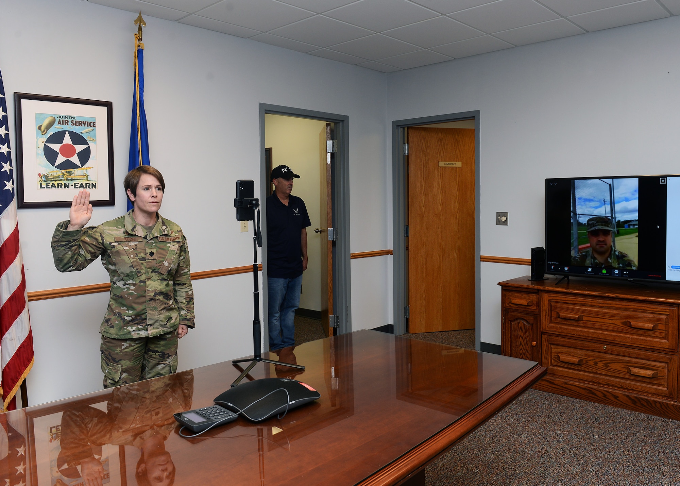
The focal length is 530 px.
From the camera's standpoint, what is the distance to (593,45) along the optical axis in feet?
12.6

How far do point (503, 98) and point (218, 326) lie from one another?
291 centimetres

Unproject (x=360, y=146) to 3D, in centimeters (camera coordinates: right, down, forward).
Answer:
(19, -90, 490)

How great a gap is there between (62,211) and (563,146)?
11.5ft

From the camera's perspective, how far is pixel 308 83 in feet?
14.4

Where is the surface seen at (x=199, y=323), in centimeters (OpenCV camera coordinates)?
(-98, 56, 370)

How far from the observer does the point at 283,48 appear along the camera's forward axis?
4176 mm

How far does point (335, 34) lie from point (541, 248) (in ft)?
7.14

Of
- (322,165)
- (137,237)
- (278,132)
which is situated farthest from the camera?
(278,132)

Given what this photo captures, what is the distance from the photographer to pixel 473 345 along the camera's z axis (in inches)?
189

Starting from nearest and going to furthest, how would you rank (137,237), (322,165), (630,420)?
(137,237)
(630,420)
(322,165)

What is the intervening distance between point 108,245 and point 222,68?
6.03ft

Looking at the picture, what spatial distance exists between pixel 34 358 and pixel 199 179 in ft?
4.90

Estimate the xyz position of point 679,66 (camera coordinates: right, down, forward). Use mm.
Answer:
(2245, -1166, 3486)

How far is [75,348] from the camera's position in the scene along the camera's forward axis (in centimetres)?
309

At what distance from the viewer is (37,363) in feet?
9.69

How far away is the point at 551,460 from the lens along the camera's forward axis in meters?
2.66

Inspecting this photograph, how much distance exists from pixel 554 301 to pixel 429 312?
1.80 meters

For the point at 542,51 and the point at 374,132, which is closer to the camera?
the point at 542,51

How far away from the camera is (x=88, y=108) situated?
3.11 m

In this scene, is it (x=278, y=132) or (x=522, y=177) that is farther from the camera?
(x=278, y=132)

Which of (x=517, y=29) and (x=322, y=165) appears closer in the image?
(x=517, y=29)

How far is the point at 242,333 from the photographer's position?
3.98m
